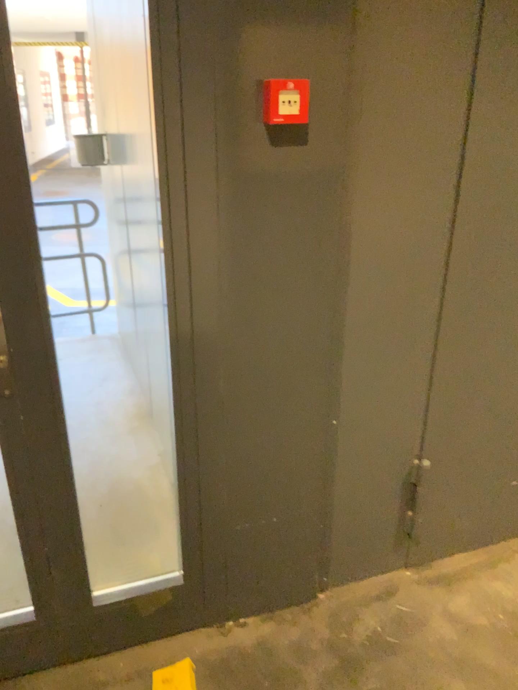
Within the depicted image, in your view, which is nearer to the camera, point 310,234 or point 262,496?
point 310,234

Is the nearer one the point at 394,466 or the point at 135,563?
the point at 394,466

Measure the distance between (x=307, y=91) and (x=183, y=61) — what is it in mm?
278

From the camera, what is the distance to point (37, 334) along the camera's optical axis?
1.30m

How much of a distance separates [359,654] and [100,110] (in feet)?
9.72

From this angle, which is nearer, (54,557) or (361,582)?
(54,557)

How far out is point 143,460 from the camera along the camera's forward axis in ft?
8.46

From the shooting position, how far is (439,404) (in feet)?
5.82

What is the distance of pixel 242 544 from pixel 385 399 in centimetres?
60

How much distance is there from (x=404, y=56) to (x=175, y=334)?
84cm

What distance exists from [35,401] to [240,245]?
1.96 ft

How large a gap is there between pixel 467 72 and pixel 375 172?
1.05 feet

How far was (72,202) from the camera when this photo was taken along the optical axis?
3434mm

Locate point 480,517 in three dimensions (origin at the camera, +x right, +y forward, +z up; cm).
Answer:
(79, 206, -64)

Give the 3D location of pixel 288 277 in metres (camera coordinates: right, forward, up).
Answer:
(0.08, 1.42, 0.15)

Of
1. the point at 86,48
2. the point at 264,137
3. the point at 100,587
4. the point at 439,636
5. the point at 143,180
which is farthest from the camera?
the point at 143,180

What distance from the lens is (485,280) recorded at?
1.64m

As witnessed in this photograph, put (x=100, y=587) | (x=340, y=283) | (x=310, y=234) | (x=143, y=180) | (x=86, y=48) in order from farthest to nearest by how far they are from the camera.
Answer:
1. (x=143, y=180)
2. (x=86, y=48)
3. (x=100, y=587)
4. (x=340, y=283)
5. (x=310, y=234)

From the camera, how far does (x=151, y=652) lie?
66.7 inches

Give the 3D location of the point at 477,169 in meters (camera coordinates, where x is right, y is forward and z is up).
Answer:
(0.57, 1.50, 0.44)

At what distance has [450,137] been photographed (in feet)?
4.75

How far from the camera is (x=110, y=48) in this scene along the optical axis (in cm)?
314

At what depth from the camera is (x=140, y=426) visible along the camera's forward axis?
2.84 metres
